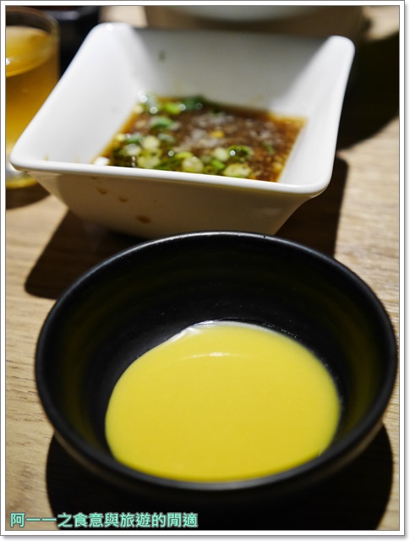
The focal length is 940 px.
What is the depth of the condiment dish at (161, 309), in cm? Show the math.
Opposite edges: (33, 370), (397, 370)
Real span ≈ 13.2 cm
Span in the image = 397 - 33 = 364 px
Depth = focal length · real span / span in the image = 940 · 13.2 / 364 = 34.1 cm
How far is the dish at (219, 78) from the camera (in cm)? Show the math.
Opposite edges: (17, 140), (334, 159)
Real span ≈ 15.0 cm
Span in the image = √((334 - 17)² + (159 - 140)²) = 318 px
Depth = focal length · real span / span in the image = 940 · 15.0 / 318 = 44.3 cm
